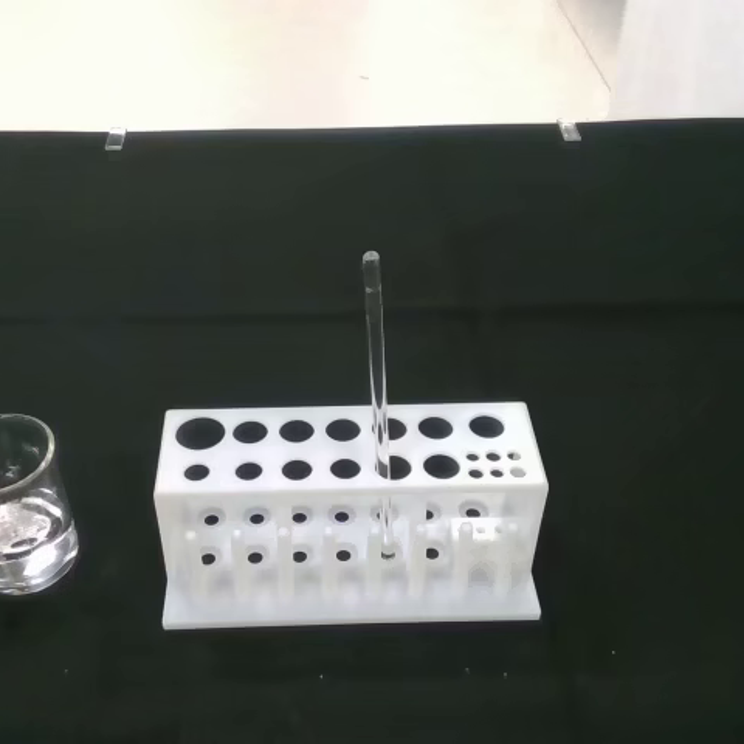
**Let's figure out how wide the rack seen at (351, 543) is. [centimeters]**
About 13.2 centimeters.

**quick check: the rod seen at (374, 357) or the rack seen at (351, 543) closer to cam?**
The rod.

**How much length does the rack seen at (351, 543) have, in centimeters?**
About 22.7 centimeters.

